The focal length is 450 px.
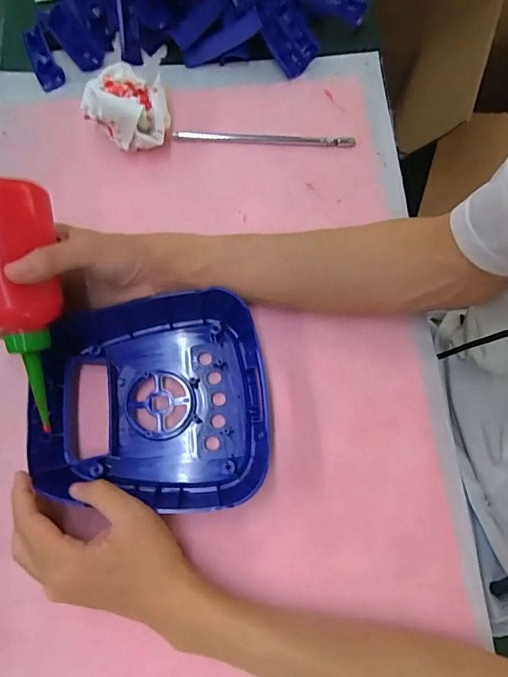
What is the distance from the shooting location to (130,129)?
0.410m

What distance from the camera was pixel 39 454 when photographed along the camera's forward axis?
0.320m

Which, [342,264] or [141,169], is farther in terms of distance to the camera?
[141,169]

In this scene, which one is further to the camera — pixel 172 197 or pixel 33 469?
pixel 172 197

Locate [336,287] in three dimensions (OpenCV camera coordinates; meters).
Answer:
(0.065, -0.039, 0.364)

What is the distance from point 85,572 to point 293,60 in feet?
1.663

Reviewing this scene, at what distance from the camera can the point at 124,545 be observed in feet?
0.913

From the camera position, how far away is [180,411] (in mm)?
357

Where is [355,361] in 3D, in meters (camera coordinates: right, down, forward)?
(0.088, 0.022, 0.395)

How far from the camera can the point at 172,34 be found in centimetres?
46.0

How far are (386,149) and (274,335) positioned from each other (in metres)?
0.225

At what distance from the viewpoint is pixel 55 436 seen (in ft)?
1.090

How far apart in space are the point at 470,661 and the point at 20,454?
345 mm

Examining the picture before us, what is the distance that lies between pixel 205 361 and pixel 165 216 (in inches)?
7.23

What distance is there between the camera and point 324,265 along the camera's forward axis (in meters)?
0.361

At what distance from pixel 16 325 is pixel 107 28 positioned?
358 mm

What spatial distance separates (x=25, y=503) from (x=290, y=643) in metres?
0.195

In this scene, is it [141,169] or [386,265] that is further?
[141,169]

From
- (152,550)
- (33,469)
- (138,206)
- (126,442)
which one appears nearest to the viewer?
(152,550)

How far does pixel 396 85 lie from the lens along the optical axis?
45.21 inches

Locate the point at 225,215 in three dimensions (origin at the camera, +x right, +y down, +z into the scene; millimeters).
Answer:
(-32, -128, 479)

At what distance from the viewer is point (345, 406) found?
1.265 ft

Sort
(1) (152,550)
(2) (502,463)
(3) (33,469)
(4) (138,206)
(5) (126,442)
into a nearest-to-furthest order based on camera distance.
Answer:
(1) (152,550)
(3) (33,469)
(5) (126,442)
(2) (502,463)
(4) (138,206)
